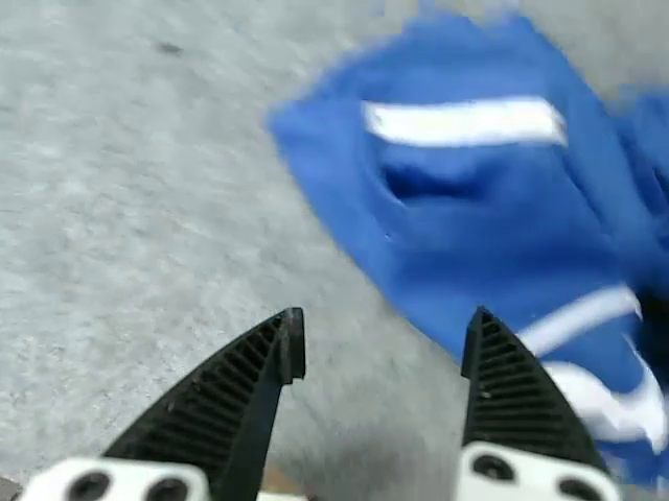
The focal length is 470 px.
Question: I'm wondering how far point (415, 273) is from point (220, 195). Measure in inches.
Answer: 4

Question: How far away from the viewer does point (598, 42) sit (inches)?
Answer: 8

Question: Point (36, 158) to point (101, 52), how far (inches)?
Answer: 2

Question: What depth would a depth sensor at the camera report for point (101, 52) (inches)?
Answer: 8

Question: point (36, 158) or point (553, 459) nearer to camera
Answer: point (553, 459)

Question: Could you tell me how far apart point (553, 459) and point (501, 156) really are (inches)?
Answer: 5

